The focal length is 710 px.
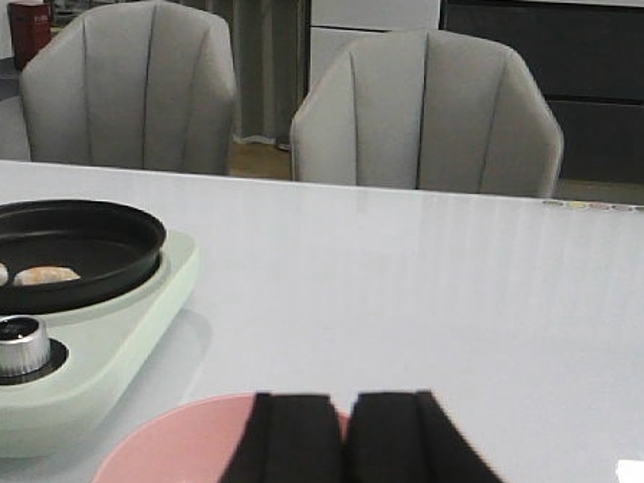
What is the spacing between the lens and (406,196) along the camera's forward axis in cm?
89.5

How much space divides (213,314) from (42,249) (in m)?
0.139

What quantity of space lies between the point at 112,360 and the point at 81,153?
136.1 centimetres

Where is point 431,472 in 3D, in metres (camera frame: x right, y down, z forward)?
(0.014, 0.029, 0.089)

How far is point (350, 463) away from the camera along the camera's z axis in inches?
3.77

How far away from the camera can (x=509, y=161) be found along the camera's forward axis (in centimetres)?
126.7

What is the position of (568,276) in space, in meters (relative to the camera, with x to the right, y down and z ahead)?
(0.237, 0.034, 0.679)

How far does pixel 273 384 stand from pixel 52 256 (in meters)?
0.197

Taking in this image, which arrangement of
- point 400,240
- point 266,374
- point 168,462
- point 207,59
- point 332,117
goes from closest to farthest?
1. point 168,462
2. point 266,374
3. point 400,240
4. point 332,117
5. point 207,59

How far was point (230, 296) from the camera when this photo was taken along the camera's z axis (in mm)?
607

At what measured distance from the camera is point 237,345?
530 millimetres

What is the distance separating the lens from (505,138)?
4.174 feet

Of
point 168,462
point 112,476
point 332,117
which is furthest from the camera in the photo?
point 332,117

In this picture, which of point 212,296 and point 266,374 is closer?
point 266,374

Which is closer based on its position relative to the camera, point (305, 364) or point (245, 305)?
point (305, 364)

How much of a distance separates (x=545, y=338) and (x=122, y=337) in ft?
1.083

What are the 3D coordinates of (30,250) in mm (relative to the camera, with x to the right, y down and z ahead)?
(-220, 7, 541)

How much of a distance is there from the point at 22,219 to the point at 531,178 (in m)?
0.908

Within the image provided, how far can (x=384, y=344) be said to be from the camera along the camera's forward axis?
1.782 feet

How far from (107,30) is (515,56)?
90.7 centimetres

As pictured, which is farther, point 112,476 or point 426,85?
point 426,85

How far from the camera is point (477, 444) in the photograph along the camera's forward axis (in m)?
0.432

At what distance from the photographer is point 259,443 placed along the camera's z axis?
95mm
